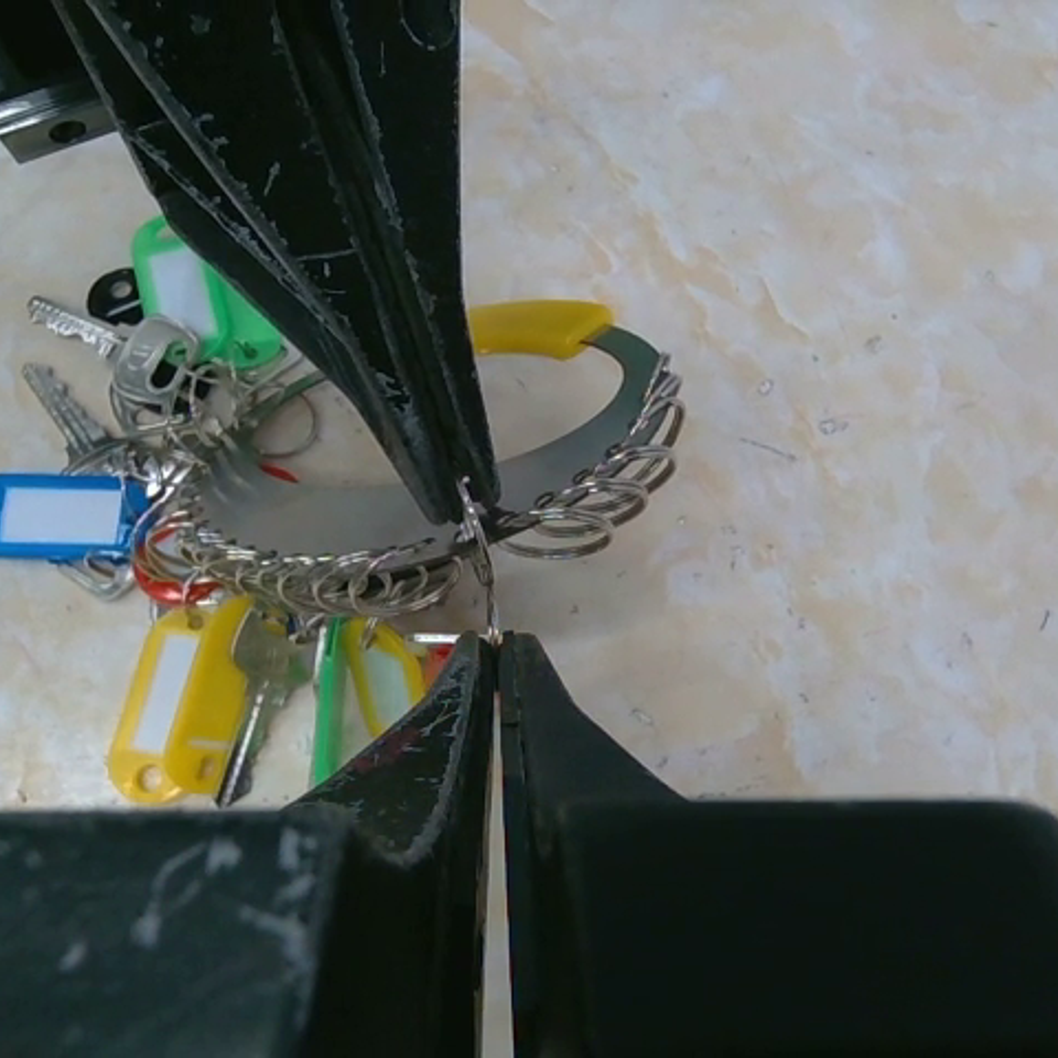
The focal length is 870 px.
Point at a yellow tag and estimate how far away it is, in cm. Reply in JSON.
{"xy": [181, 717], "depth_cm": 20.7}
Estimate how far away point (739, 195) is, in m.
0.303
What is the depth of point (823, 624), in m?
0.258
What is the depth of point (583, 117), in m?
0.300
